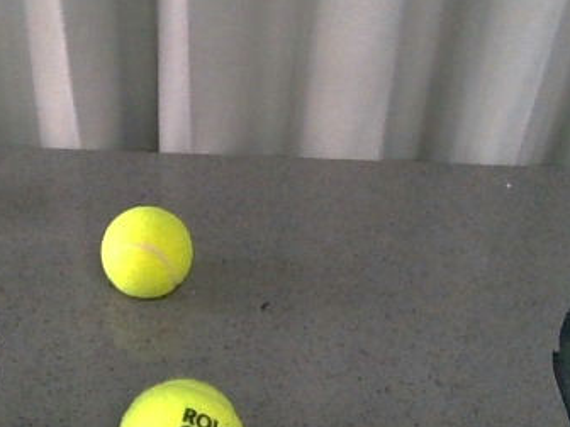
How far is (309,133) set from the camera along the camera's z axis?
0.73 metres

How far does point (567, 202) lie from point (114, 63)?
18.19 inches

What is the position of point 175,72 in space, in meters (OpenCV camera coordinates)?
(-0.109, -0.142, 0.660)

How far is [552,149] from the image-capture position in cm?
76.8

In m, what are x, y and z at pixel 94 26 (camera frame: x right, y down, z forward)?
(-0.185, -0.183, 0.631)

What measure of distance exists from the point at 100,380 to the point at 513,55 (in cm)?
49.2

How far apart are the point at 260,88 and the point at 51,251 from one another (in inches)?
11.04

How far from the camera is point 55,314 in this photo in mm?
483

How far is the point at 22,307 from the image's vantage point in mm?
485

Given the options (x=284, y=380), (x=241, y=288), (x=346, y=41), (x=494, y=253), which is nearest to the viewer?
(x=284, y=380)

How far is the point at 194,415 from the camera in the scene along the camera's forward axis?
33.4 centimetres

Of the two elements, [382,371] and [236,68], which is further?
[236,68]

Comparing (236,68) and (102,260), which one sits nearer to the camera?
(102,260)

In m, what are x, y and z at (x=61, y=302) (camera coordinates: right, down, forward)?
(-0.166, 0.066, 0.494)

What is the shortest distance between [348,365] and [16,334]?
230 mm

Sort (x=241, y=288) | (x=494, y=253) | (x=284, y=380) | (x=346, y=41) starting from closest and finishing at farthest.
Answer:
1. (x=284, y=380)
2. (x=241, y=288)
3. (x=494, y=253)
4. (x=346, y=41)

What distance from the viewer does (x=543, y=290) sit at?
555 millimetres

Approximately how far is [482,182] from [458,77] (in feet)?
0.37

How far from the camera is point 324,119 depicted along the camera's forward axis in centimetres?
71.2

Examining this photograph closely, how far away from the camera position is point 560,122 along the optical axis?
750mm

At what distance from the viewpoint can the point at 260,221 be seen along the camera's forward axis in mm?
601

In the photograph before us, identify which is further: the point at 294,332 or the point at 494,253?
the point at 494,253

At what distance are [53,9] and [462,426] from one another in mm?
487
